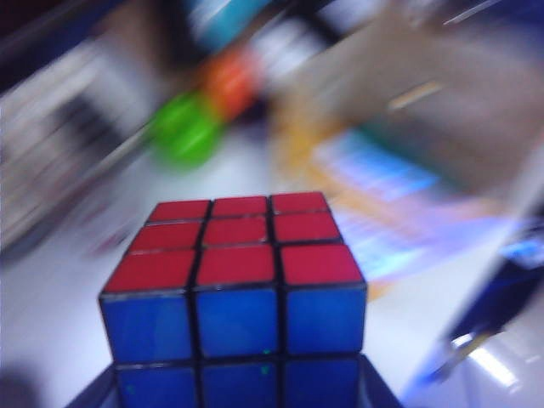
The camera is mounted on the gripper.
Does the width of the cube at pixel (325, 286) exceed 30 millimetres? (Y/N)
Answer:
N
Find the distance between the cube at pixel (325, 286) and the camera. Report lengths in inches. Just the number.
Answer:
3.3
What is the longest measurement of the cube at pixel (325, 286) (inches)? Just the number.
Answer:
1.0
